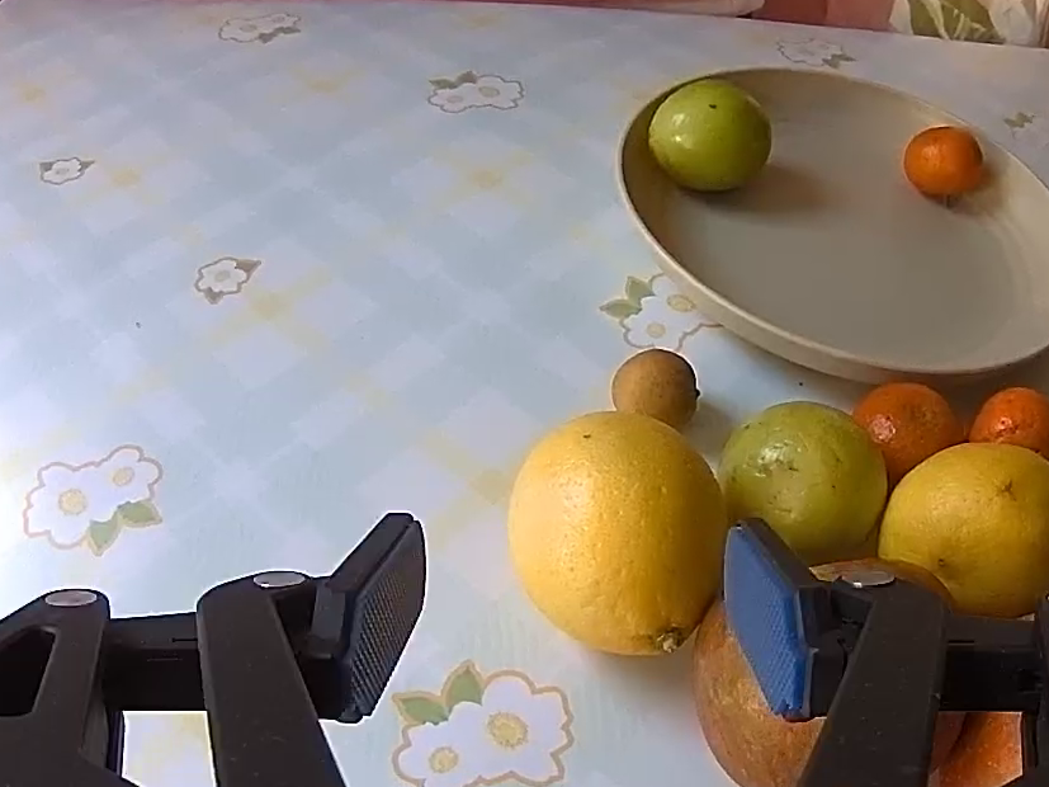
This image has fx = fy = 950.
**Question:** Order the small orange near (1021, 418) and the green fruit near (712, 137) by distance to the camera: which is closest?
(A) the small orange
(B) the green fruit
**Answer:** (A) the small orange

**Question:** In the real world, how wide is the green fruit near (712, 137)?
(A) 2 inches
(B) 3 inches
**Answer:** (A) 2 inches

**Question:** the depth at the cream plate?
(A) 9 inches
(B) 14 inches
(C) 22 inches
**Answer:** (B) 14 inches

